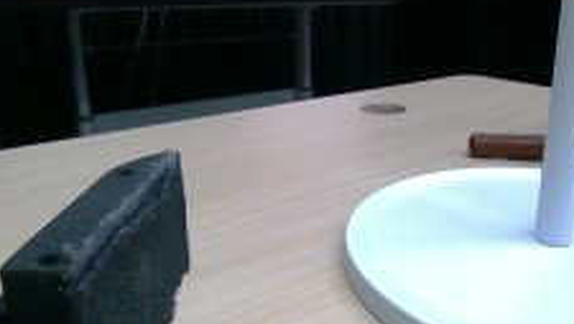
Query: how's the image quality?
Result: Low-res and a bit soft, dark background
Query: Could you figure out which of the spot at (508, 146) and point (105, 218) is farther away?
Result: the spot at (508, 146)
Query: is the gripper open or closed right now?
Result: Can't tell for sure, since only one dark finger-like part is visible at the left and no opposing one.
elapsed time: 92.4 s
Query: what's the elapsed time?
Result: The elapsed time is 92.4 s.
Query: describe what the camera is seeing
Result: A light wood-grain tabletop with a white round base and upright post on the right, and a reddish-brown object partly hidden behind the post. A dark, worn-looking block, probably a gripper finger, sticks in at the lower left. The background is mostly dark, with a metal frame behind the table.
